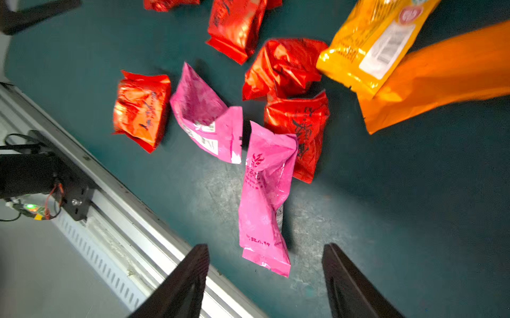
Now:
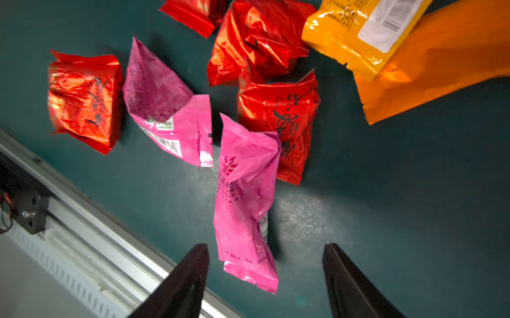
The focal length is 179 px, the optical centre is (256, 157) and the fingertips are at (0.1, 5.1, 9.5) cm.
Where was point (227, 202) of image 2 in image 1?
[254, 189]
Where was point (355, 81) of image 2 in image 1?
[358, 99]
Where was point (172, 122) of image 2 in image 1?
[214, 126]
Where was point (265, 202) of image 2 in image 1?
[283, 193]
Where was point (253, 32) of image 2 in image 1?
[279, 62]
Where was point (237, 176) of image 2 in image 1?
[263, 167]
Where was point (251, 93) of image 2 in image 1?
[276, 106]
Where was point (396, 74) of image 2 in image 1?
[390, 95]
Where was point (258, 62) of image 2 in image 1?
[282, 84]
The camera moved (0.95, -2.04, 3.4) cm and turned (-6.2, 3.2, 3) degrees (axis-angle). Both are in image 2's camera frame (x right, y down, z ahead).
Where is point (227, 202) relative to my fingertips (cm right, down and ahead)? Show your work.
Same point in image 1: (254, 189)
Lens distortion: small
With the camera's turn undone = (254, 189) rotated by (6.2, -3.2, -3) degrees = (245, 170)
Shift in y = 170 − 202 = -32 px
Pixels from centre = 170 − 157 = 13 px
Depth = (focal length × move down − pixels from centre × move ahead) ÷ shift = (179 × (-2.04) − 13 × 3.4) ÷ (-32) = (-365.16 − 44.2) ÷ (-32) = -409.36 ÷ (-32) = 12.8 cm
Right of the camera ≈ -2.1 cm
Down from the camera ≈ 3.0 cm
From the fingertips = (right, down, depth) − fingertips = (-2.1, 3.0, 12.8) − (0.1, 5.1, 9.5) = (-2.2, -2.1, 3.3) cm
Is that point where the fingertips would close? no
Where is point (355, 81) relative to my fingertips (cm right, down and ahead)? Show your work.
Same point in image 1: (358, 99)
Lens distortion: small
With the camera's turn undone = (358, 99) rotated by (6.2, -3.2, -3) degrees = (346, 74)
Shift in x = 346 − 355 = -9 px, too small to triangulate
Depth by eye ≈ 13.1 cm
Right of the camera ≈ 7.3 cm
Down from the camera ≈ -5.2 cm
From the fingertips = (right, down, depth) − fingertips = (7.3, -5.2, 13.1) − (0.1, 5.1, 9.5) = (7.2, -10.3, 3.6) cm
Is that point where the fingertips would close? no
